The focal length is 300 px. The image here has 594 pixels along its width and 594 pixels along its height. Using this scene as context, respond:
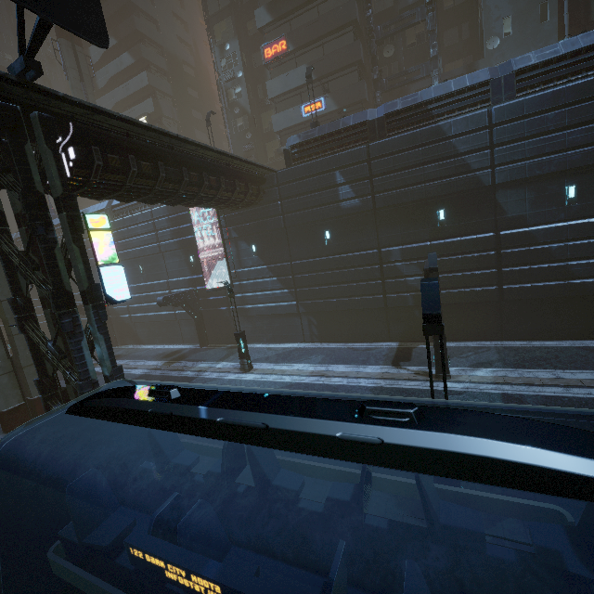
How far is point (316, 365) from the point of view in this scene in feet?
56.5

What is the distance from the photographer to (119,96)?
38375 millimetres

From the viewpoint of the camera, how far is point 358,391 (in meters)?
13.5

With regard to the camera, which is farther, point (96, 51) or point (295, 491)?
point (96, 51)

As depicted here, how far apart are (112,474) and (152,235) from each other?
2338 centimetres

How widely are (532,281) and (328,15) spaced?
87.0ft

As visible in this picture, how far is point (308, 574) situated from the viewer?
3.36 metres

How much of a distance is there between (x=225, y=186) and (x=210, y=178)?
1248 millimetres

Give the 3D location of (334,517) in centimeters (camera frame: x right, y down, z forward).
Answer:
(48, 283, 382)

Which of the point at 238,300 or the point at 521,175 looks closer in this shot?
the point at 521,175

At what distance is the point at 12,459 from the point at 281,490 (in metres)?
3.83

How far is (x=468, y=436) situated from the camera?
217cm

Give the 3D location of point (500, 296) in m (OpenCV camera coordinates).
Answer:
(11.04, -0.03, 16.09)

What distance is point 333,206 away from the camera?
1845cm

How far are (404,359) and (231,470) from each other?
13.6m

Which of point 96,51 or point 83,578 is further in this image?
point 96,51

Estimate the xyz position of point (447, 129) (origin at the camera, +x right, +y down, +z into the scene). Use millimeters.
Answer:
(7736, -8593, 15234)

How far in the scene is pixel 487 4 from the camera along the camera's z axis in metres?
22.9

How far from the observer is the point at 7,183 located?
8.88 m

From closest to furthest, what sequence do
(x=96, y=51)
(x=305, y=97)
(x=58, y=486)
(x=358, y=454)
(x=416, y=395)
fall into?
(x=358, y=454), (x=58, y=486), (x=416, y=395), (x=305, y=97), (x=96, y=51)

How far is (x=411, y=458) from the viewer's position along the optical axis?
2.27m

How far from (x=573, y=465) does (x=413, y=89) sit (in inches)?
1260

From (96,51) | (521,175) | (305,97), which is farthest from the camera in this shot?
(96,51)
